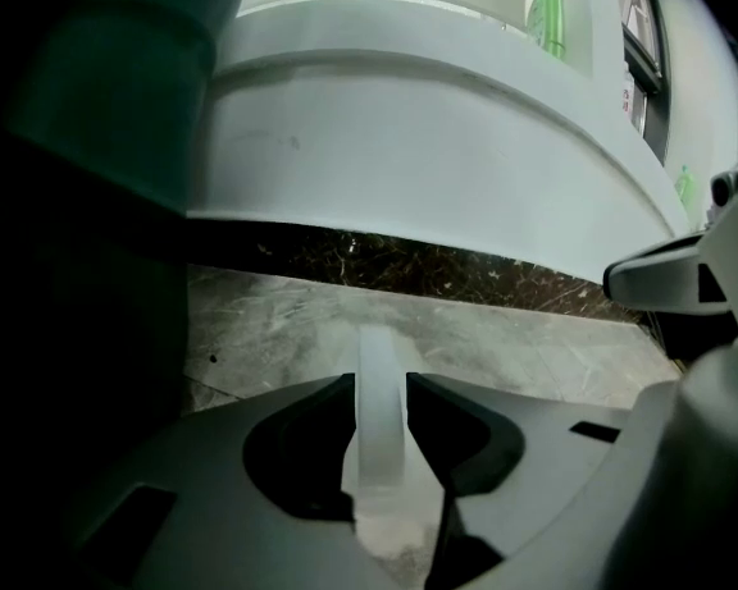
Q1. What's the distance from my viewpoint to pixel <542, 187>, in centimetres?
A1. 20.6 cm

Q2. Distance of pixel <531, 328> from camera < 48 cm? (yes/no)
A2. Yes

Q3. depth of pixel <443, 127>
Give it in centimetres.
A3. 18.8 cm

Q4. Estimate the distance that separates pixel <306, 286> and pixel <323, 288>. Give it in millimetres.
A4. 29 mm

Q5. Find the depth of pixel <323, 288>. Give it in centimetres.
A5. 31.0 cm

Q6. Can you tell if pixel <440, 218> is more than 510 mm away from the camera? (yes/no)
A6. No

